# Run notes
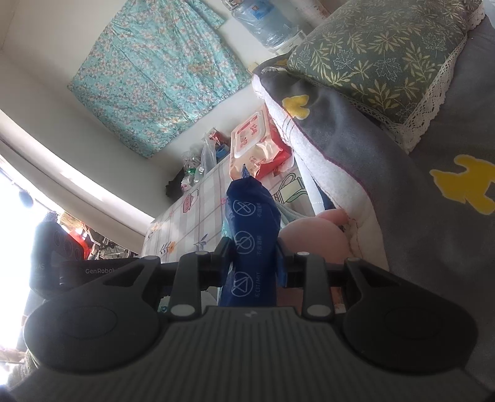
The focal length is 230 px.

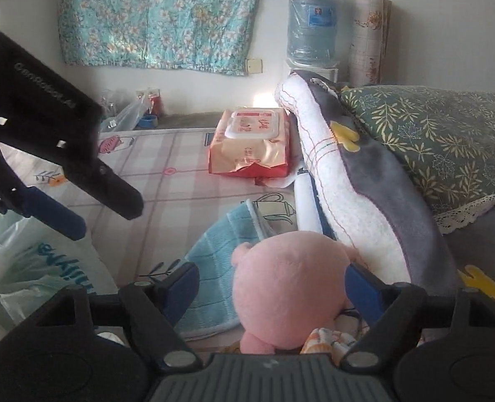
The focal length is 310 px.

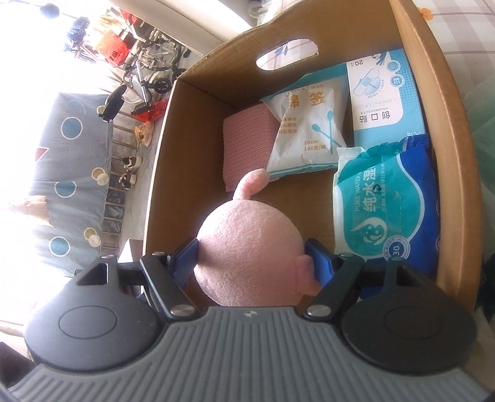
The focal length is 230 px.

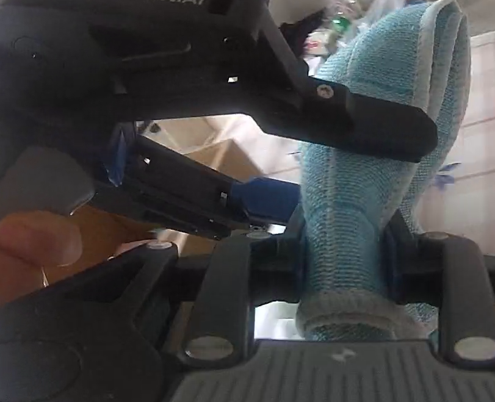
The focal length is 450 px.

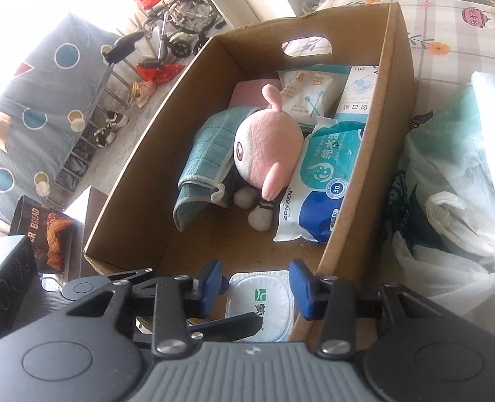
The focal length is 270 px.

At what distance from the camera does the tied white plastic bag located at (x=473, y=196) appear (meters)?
0.14

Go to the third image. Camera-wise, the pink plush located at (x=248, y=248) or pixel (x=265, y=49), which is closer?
pink plush located at (x=248, y=248)

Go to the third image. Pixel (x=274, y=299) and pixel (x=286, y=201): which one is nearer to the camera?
pixel (x=274, y=299)

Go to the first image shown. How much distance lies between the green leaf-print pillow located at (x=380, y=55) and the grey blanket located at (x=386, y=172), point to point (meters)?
0.19

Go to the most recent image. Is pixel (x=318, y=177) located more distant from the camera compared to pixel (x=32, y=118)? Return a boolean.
False

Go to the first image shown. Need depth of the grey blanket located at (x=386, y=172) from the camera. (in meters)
0.17

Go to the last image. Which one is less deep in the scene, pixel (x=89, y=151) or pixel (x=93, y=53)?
pixel (x=93, y=53)

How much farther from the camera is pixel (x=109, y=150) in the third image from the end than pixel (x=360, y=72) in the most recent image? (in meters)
1.70

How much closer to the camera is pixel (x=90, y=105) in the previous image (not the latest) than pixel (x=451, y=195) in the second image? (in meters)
0.22

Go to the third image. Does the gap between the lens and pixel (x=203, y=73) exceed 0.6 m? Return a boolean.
False

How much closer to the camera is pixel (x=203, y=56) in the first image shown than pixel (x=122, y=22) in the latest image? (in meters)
0.44

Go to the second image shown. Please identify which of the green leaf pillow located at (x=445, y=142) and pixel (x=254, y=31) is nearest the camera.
green leaf pillow located at (x=445, y=142)

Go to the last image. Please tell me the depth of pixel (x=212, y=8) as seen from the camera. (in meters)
1.73

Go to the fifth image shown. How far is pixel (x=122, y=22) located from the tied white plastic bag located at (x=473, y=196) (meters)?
2.94

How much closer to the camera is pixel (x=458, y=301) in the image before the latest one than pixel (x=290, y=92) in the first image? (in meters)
0.27

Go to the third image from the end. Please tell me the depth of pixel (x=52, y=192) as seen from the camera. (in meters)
1.62

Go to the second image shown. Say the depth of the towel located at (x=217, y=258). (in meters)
0.33

